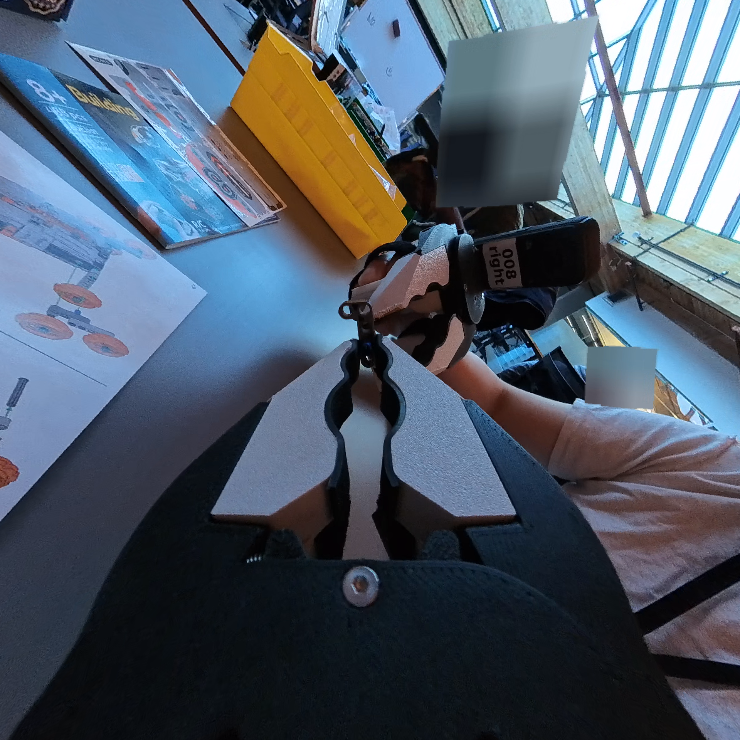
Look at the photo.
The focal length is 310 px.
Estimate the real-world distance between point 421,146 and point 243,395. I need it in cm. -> 144.8 centimetres
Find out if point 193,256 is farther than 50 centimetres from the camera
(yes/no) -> No
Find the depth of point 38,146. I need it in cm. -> 17.2 centimetres
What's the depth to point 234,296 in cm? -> 23.7 centimetres
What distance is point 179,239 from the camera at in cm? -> 21.5 centimetres
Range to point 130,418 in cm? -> 14.0 centimetres
